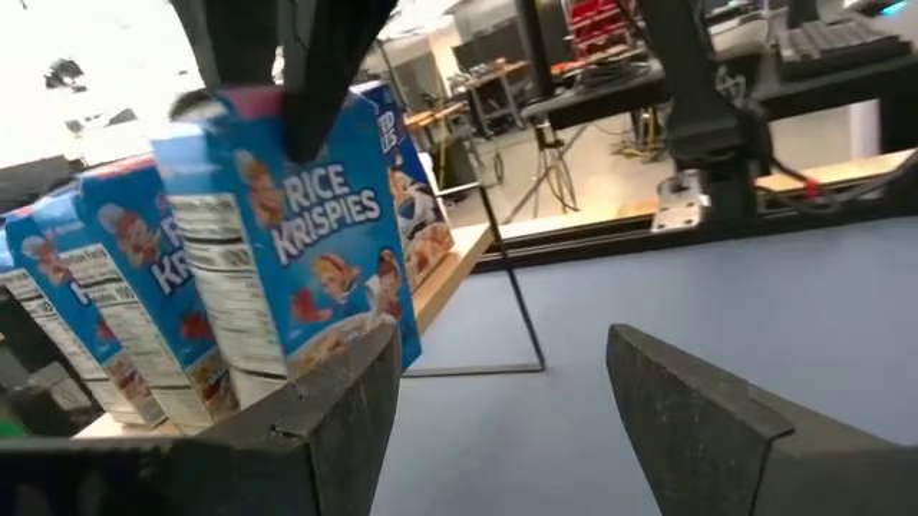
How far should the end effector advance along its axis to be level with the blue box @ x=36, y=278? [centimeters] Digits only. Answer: 10
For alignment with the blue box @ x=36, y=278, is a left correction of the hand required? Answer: yep
